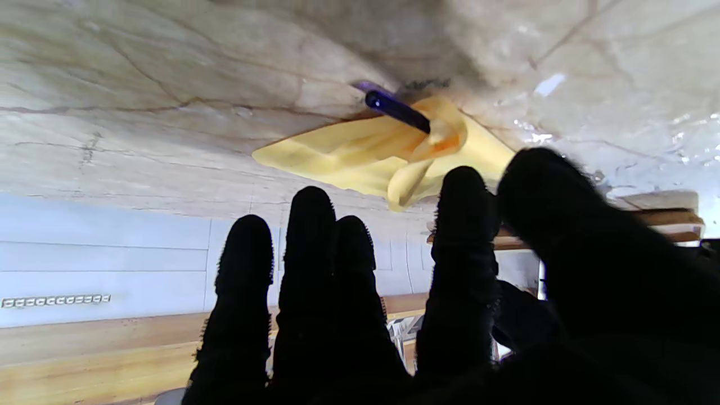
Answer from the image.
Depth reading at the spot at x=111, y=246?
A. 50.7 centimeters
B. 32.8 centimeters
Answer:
B.
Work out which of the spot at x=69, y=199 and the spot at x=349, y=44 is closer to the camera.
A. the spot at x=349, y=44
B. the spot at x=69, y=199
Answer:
A.
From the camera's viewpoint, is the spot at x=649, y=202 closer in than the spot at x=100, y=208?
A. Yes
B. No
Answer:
A.
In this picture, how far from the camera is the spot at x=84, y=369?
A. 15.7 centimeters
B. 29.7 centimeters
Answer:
B.
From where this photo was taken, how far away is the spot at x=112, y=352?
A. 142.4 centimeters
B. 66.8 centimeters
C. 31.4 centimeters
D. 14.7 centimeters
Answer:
C.
